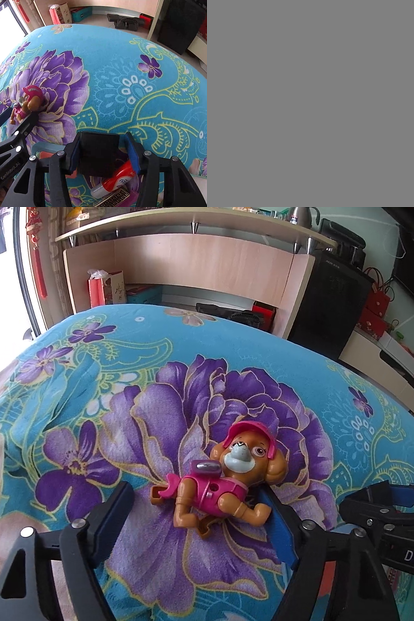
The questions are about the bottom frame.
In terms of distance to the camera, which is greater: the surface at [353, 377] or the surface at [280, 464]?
the surface at [353, 377]
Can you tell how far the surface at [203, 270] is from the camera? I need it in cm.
about 99.9 centimeters
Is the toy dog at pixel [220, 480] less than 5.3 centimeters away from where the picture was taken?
no
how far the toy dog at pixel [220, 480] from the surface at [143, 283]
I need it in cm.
about 149.8 centimeters
